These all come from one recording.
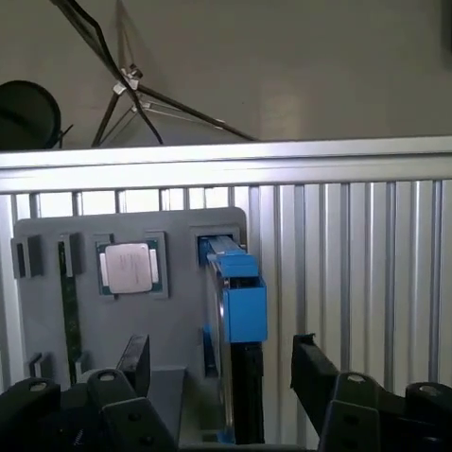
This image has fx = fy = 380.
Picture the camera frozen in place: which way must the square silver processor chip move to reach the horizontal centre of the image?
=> right
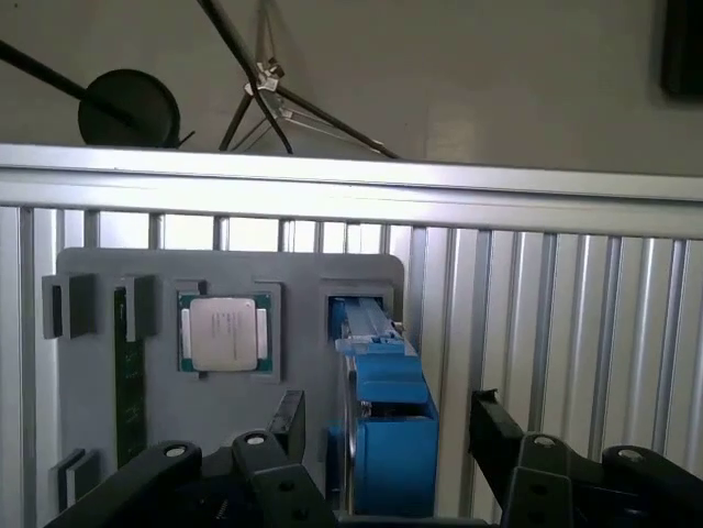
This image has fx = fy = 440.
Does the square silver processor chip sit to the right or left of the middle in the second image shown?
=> left
